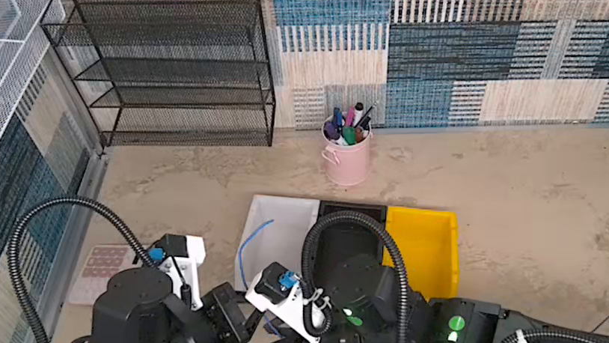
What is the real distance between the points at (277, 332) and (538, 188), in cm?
67.3
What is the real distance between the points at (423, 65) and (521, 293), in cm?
49.2
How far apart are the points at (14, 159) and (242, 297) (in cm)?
61.5
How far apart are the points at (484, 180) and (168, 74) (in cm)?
67.5
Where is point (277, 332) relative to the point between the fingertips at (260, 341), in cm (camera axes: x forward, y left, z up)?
0.6, -2.0, 1.0
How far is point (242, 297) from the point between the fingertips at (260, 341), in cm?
10.7
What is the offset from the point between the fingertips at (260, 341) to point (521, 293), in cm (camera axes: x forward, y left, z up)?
30.1, -40.5, 0.1
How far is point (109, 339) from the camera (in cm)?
48.5
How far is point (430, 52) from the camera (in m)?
1.14
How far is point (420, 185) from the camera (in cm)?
115.2
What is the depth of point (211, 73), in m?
1.16
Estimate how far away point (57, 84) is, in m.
1.11
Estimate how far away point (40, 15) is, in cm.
87.6
